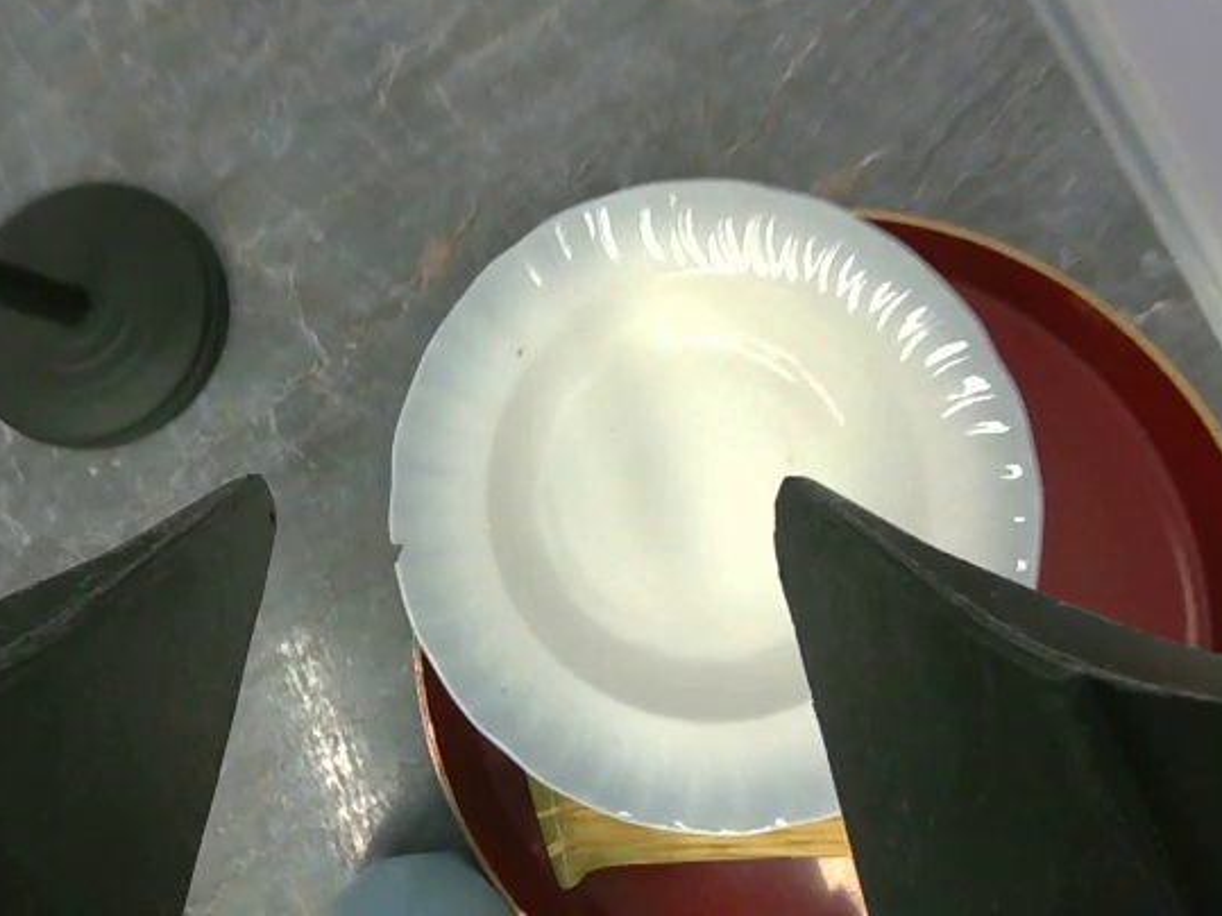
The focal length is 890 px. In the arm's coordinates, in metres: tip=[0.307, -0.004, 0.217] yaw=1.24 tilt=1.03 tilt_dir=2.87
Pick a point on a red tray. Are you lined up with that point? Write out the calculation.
Red tray: pixel (1155, 540)
Going straight down, the gripper lands at: (572, 510)
Offset right in the picture ~ 0.216 m
Offset up in the picture ~ -0.013 m
Picture right, in the arm's axes = (cos(yaw), sin(yaw)) = (cos(1.24), sin(1.24)) = (0.325, 0.946)
Picture up, in the arm's axes = (-sin(yaw), cos(yaw)) = (-0.946, 0.325)
Move = offset right * picture right + offset up * picture up = 0.216 * (0.325, 0.946) + (-0.013) * (-0.946, 0.325) = (0.082, 0.200) m
New position = tip + move = (0.307, -0.004) + (0.082, 0.200) = (0.389, 0.196) m
Length of the move = sqrt(0.082**2 + 0.200**2) = 0.216 m
Lined up (within 0.02 m)? 0.216 >= 0.02, so no
